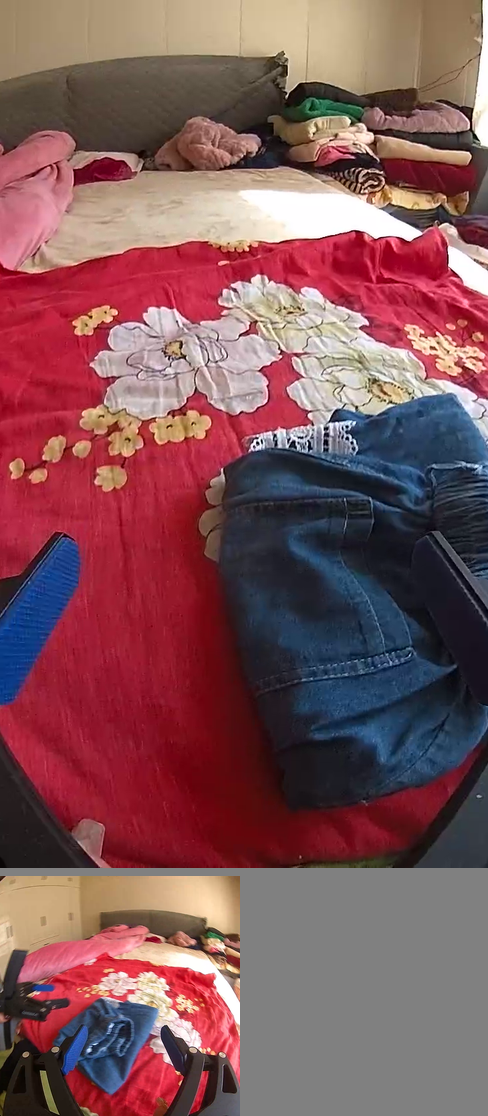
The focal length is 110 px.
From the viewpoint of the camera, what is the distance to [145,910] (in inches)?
67.58

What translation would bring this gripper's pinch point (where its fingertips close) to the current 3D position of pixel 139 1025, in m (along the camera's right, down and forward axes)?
(0.041, 0.034, 0.136)

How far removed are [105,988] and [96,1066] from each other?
0.30 meters

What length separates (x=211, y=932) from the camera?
1057 mm

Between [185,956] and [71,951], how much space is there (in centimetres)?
101.8

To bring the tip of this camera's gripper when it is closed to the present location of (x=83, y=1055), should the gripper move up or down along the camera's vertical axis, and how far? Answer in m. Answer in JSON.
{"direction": "down", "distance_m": 0.078}

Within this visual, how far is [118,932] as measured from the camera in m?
1.27

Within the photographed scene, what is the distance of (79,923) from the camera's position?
240.7 cm

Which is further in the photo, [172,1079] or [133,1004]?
[133,1004]

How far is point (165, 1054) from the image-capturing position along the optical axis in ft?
0.70

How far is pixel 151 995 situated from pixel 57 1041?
1.066 feet

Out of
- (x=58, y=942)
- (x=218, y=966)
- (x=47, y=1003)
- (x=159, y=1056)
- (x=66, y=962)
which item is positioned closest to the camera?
(x=47, y=1003)

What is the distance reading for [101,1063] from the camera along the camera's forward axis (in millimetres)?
205

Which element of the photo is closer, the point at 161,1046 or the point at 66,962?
the point at 161,1046

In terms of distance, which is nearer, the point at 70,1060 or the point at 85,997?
the point at 70,1060

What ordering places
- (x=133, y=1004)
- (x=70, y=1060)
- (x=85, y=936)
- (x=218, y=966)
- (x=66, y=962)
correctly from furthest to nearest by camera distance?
(x=85, y=936) → (x=218, y=966) → (x=66, y=962) → (x=133, y=1004) → (x=70, y=1060)

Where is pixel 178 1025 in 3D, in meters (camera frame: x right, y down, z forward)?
(0.159, 0.081, 0.271)

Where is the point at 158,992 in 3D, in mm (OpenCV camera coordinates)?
(145, -14, 408)

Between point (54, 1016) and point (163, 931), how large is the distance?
80.61 inches

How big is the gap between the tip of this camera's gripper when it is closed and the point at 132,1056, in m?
0.12

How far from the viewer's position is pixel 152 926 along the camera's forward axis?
1.72m

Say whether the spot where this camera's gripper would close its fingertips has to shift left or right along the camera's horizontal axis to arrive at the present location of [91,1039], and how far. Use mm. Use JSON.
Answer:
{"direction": "left", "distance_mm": 62}

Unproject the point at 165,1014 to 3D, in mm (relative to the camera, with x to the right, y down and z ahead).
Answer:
(135, 55, 315)

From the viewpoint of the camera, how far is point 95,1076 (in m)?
0.18

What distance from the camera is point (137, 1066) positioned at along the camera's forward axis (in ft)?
0.66

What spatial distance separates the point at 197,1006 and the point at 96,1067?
36.8 centimetres

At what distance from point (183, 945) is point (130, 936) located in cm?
79.4
